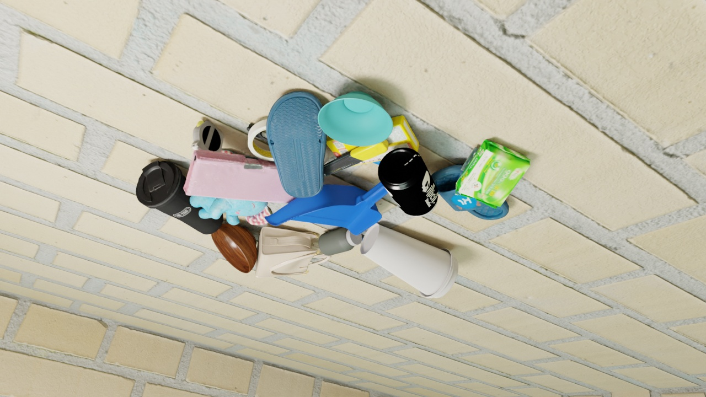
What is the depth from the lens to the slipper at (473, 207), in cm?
99.5
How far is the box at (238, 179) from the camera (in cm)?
97.1
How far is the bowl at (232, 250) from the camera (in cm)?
131.4
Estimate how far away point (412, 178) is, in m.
0.86
